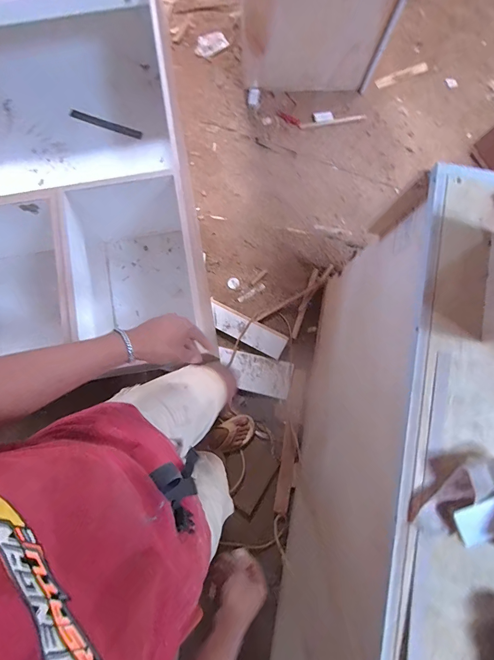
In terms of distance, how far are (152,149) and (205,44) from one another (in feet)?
2.306

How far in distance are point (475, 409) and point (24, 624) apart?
0.633 metres

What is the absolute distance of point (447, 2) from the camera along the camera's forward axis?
178.9cm

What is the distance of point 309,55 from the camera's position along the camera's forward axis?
1.488 m

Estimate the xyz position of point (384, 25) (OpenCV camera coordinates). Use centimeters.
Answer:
(58.2, -129.1, 139.1)

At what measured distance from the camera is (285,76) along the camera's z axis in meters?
1.556

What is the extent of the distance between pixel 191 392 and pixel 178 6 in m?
2.194

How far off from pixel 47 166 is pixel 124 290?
78.8 cm

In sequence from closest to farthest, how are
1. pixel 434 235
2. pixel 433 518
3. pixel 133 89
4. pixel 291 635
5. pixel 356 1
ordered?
pixel 433 518 → pixel 434 235 → pixel 291 635 → pixel 356 1 → pixel 133 89

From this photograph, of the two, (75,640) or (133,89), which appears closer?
(75,640)

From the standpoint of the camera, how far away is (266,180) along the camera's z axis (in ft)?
5.269

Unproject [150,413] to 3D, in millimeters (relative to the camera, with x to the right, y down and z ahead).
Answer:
(-167, 144, 568)

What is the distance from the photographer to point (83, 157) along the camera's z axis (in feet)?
5.479

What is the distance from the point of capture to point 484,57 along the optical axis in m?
1.751

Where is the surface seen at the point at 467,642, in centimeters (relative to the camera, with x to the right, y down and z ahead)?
(34.0, 48.0, 50.4)

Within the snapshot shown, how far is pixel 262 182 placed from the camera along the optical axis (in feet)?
5.277

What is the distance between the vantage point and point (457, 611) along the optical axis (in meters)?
0.510

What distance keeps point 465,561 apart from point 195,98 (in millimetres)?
1972

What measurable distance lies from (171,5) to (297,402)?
7.111 feet

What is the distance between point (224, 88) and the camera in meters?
1.639

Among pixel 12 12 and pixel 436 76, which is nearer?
pixel 12 12

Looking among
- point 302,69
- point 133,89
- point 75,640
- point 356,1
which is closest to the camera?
point 75,640

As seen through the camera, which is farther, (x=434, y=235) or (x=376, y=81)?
(x=376, y=81)
